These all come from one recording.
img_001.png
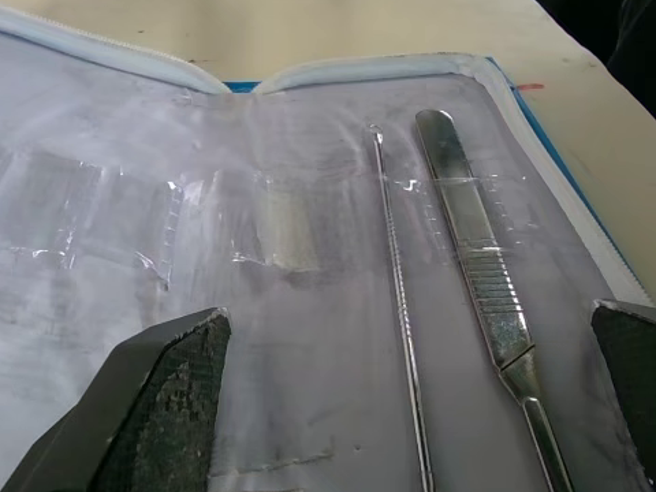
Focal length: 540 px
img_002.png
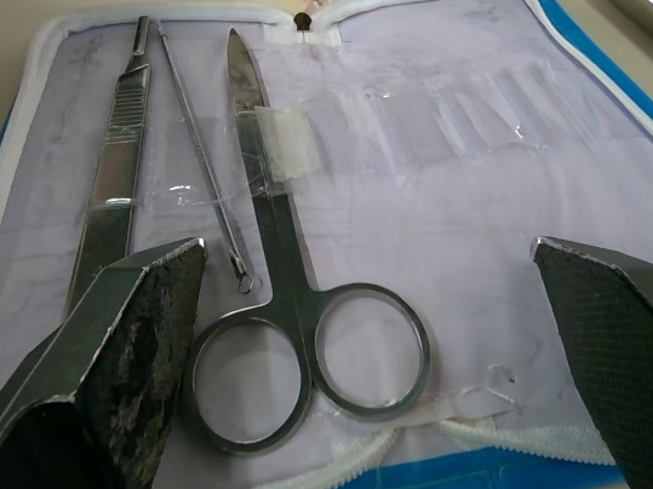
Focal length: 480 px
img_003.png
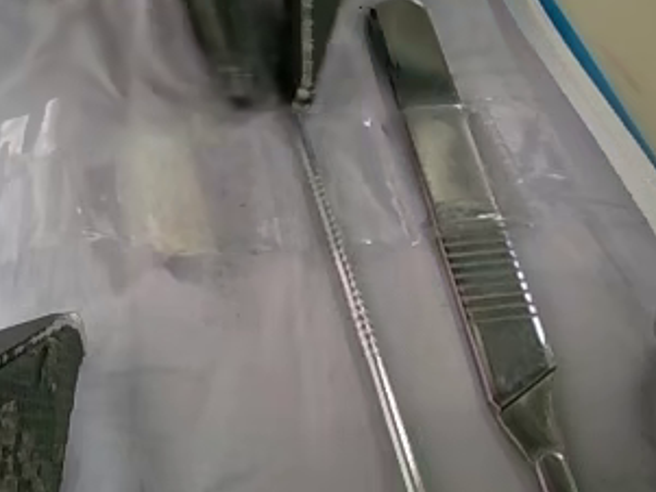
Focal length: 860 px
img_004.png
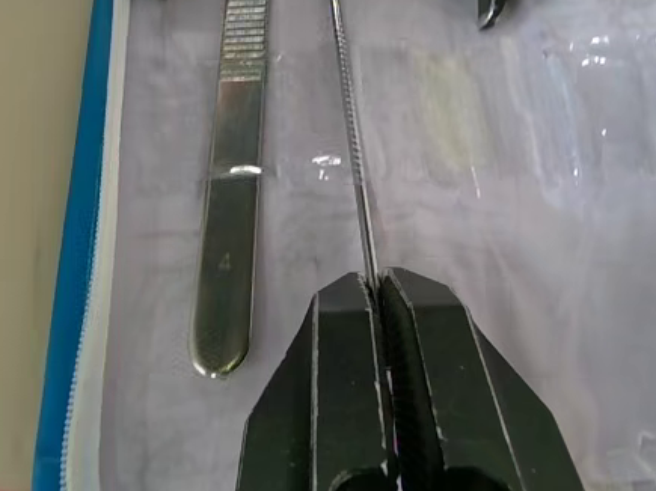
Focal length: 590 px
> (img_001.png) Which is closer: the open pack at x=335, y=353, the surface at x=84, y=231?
the open pack at x=335, y=353
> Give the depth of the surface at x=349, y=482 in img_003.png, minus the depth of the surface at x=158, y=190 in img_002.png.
-2.2 cm
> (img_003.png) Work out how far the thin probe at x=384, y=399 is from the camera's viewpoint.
about 9.7 cm
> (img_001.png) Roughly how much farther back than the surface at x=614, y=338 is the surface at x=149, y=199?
about 4.6 cm
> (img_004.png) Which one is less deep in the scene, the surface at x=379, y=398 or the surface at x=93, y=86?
the surface at x=379, y=398
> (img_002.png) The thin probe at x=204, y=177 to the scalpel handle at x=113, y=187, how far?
about 2.1 cm
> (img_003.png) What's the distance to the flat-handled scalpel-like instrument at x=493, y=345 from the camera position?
about 10.2 cm
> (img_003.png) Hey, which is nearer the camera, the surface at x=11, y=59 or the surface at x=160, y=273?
the surface at x=160, y=273
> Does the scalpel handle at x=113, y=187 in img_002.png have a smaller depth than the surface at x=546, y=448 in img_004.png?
no
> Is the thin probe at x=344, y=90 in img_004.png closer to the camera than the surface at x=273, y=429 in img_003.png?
no
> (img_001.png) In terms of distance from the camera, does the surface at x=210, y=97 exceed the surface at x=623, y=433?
yes
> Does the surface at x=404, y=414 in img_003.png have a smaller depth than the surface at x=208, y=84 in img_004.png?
yes
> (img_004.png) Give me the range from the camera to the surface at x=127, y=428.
about 10.3 cm
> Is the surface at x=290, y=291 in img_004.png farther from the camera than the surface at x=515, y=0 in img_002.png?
no
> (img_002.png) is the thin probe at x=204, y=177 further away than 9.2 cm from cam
yes
